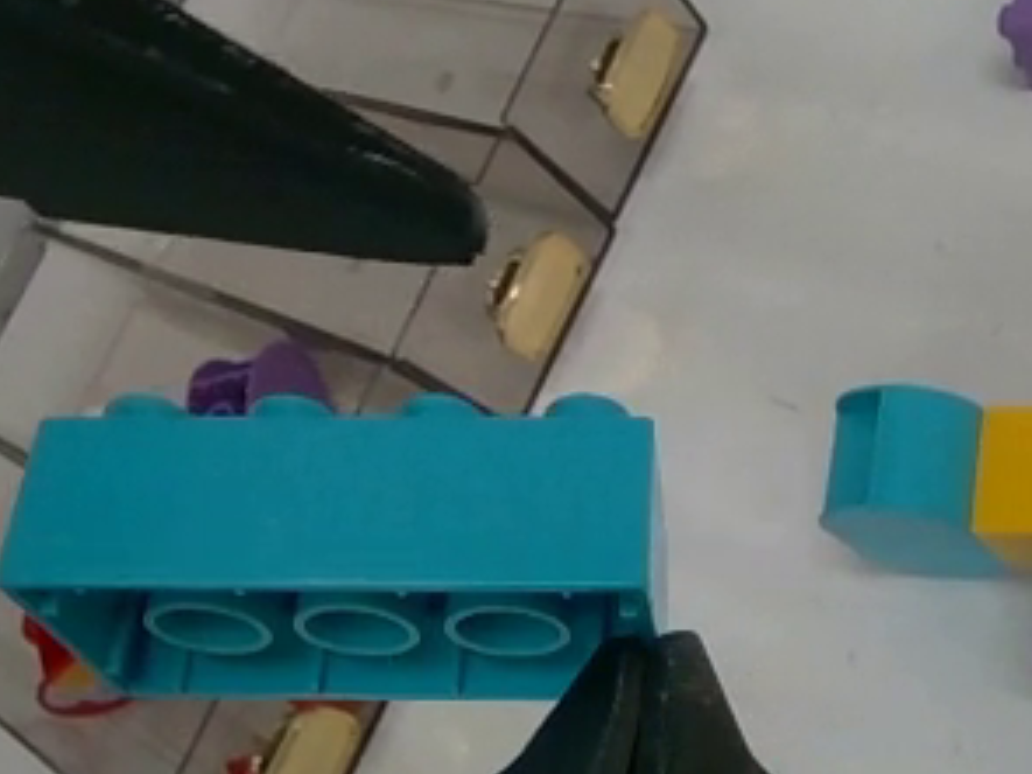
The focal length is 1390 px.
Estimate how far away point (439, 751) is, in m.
0.436
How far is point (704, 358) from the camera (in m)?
0.437
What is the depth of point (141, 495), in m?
0.136
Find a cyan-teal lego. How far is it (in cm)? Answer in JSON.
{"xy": [442, 548], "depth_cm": 13.3}
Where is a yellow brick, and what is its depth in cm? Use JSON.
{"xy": [1012, 513], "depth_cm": 32.3}
